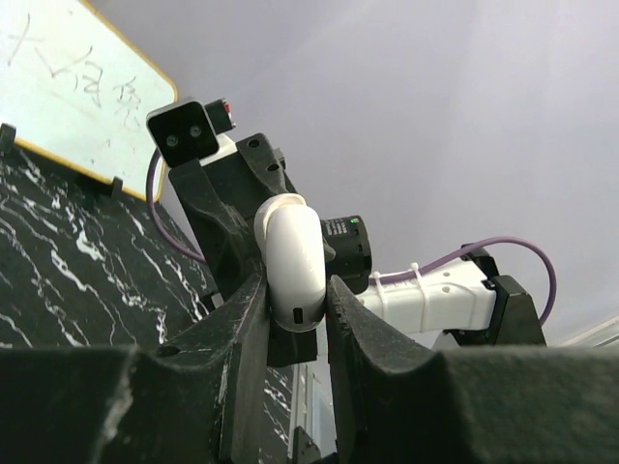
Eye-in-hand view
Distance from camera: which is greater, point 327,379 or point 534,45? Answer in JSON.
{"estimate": "point 327,379"}
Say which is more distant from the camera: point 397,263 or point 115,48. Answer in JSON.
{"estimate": "point 397,263"}
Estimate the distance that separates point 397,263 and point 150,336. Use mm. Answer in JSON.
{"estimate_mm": 474}
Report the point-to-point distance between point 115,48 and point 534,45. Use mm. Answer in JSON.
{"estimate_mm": 648}
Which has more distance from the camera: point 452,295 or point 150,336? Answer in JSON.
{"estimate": "point 150,336"}
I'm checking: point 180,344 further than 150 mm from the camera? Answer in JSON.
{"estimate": false}
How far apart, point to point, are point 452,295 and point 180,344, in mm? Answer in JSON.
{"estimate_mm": 332}
